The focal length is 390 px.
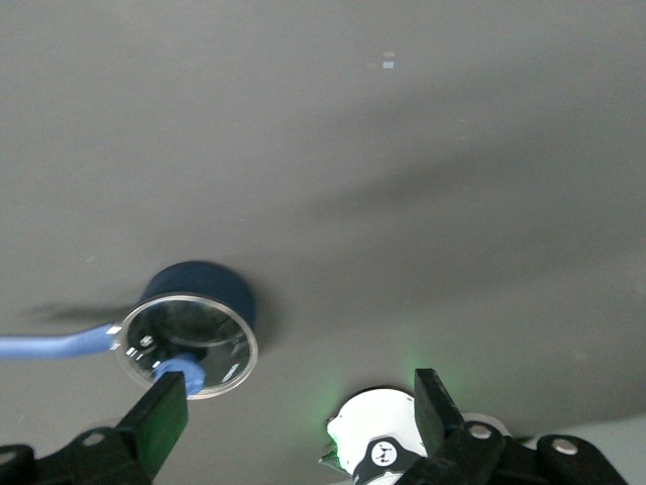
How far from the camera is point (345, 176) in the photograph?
0.484 metres

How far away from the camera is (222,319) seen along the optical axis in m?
0.510

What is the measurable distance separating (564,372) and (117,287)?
0.750 m

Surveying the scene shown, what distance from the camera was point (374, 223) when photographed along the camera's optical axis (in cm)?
51.9

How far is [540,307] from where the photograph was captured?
2.008 ft

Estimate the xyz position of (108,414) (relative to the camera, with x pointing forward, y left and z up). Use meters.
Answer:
(0.668, 0.375, -0.289)

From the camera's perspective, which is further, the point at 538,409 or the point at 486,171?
the point at 538,409

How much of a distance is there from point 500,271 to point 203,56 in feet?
1.571

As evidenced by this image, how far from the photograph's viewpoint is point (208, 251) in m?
0.523

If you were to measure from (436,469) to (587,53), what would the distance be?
51.1 centimetres

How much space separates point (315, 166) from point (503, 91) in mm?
232

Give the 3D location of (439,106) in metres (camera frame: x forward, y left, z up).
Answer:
(0.450, -0.131, 0.162)

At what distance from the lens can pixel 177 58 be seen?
16.02 inches

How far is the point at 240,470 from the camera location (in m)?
0.773

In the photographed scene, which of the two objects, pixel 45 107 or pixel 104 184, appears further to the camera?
pixel 104 184

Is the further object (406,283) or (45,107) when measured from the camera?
(406,283)

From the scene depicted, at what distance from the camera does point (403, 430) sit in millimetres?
629

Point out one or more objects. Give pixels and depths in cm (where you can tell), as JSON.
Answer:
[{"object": "blue knob", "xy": [195, 382], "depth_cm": 48.0}, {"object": "clear glass lid", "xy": [189, 345]}]
